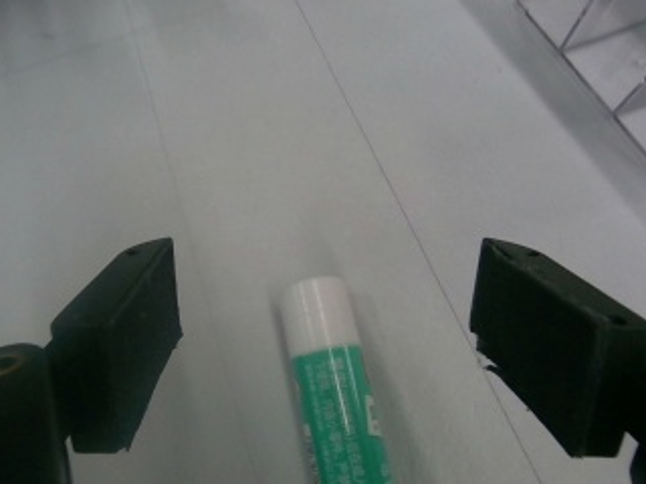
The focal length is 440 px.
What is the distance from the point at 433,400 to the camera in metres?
0.166

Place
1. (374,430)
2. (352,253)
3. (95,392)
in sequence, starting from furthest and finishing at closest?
(352,253) > (374,430) > (95,392)

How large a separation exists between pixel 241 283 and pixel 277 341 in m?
0.029

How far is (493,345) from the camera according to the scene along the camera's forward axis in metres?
0.096

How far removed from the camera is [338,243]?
189mm

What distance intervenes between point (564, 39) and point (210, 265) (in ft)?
0.667

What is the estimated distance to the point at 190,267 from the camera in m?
0.185

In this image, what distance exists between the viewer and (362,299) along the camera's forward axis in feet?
0.590

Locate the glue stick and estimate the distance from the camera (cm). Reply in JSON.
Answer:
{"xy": [334, 380], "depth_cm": 14.3}

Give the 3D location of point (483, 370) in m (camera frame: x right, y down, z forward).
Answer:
(0.060, 0.048, 0.169)

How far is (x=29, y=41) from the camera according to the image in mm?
234

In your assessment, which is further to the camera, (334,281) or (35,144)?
(35,144)

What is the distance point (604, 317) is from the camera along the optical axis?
7.0cm

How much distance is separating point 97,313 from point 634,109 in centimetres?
23.2

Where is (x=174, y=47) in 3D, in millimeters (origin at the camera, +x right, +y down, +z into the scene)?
(-81, -106, 232)

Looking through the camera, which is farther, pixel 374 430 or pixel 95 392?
pixel 374 430

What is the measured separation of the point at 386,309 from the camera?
0.178 m

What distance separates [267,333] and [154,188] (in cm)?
8.7
